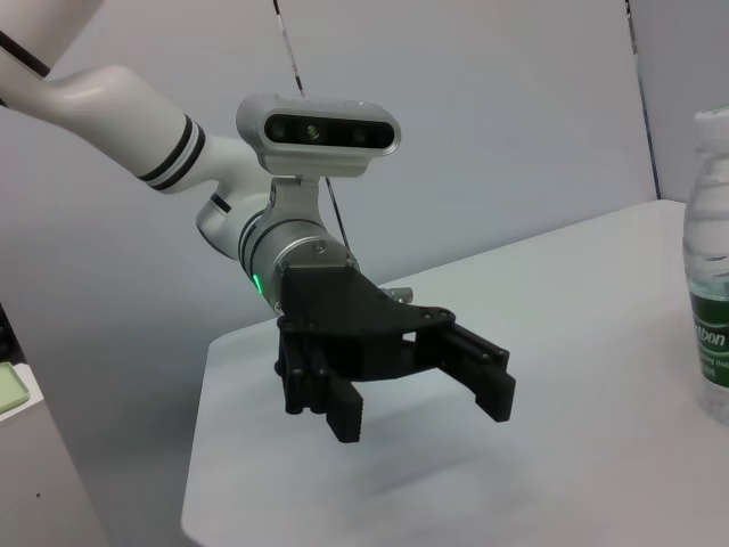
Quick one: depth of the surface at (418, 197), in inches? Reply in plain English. The surface at (418, 197) sits about 33.8 inches away.
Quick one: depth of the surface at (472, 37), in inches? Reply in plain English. The surface at (472, 37) sits about 32.2 inches away.
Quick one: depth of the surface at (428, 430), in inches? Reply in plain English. The surface at (428, 430) sits about 19.3 inches away.
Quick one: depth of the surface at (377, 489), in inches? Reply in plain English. The surface at (377, 489) sits about 17.2 inches away.
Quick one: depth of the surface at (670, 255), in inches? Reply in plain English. The surface at (670, 255) sits about 27.4 inches away.
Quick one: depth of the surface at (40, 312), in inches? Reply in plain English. The surface at (40, 312) sits about 32.3 inches away.
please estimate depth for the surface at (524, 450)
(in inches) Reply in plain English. Looks like 17.1 inches.
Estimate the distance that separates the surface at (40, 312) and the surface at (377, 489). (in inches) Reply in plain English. It's about 21.9 inches.
